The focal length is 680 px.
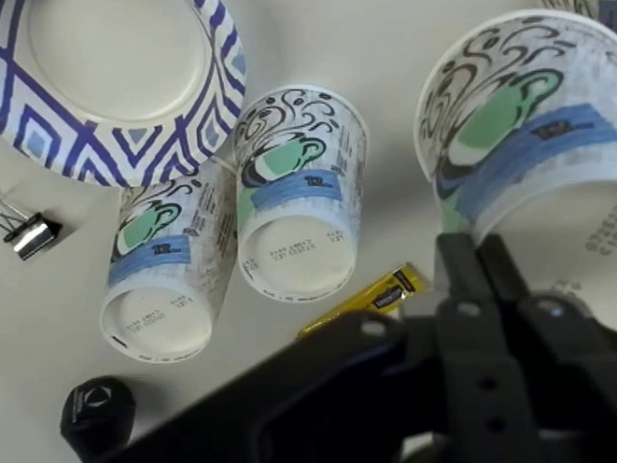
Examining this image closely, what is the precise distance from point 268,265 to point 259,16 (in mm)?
143

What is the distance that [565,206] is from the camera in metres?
0.165

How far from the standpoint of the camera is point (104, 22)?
15.33 inches

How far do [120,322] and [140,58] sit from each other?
6.00 inches

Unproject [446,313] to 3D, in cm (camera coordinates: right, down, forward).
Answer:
(2.6, 1.5, 12.7)

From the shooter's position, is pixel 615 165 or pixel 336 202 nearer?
pixel 615 165

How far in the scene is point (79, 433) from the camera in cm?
54.8

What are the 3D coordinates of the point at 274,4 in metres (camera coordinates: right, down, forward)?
(-0.019, -0.129, 0.384)

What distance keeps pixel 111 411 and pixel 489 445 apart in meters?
0.515

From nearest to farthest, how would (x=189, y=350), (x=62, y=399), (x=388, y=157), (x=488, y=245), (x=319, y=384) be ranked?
(x=319, y=384)
(x=488, y=245)
(x=189, y=350)
(x=388, y=157)
(x=62, y=399)

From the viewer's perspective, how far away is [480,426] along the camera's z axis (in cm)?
8.9

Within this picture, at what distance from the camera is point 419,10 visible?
0.386 m

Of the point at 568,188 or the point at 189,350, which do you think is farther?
the point at 189,350

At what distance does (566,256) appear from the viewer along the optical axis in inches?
6.87

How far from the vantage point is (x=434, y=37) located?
0.397 metres

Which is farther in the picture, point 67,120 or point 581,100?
point 67,120

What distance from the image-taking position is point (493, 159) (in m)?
0.175

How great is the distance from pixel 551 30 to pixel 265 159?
19.6 cm

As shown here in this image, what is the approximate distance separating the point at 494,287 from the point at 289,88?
29.8 centimetres

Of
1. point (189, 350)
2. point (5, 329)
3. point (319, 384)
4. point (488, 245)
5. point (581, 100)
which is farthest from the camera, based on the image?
point (5, 329)

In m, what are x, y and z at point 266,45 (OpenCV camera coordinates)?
(-0.024, -0.110, 0.400)

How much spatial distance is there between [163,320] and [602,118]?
0.896 ft

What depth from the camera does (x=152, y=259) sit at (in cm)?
37.6
